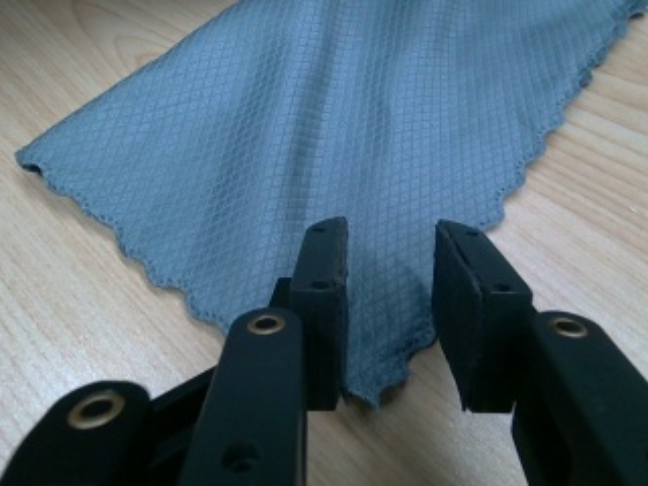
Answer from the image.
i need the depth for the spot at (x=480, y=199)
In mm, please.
124
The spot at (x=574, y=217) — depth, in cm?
12.2
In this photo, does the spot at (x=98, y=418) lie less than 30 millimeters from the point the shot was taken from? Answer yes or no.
no
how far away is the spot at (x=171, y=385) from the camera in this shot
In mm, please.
104
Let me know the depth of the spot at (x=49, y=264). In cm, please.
12.1
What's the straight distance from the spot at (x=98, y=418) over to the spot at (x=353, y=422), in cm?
5.6
